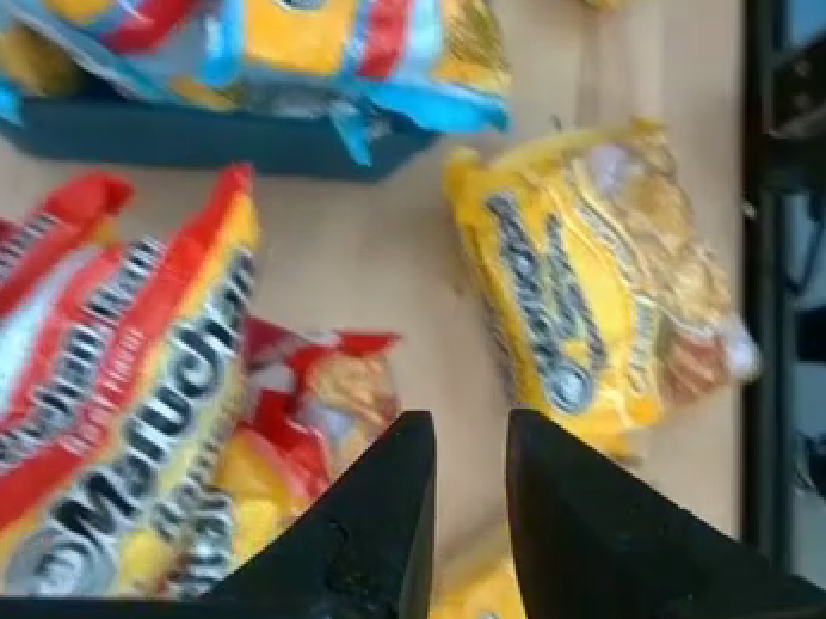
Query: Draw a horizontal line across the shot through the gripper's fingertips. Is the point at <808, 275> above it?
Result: Yes.
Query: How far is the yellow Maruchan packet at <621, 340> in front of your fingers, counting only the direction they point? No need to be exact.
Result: 0.20 meters.
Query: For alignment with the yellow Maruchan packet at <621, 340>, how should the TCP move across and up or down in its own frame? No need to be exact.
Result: Right: 0.08 meters / down: 0.07 meters.
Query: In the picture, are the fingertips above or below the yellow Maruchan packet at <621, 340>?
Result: Below.
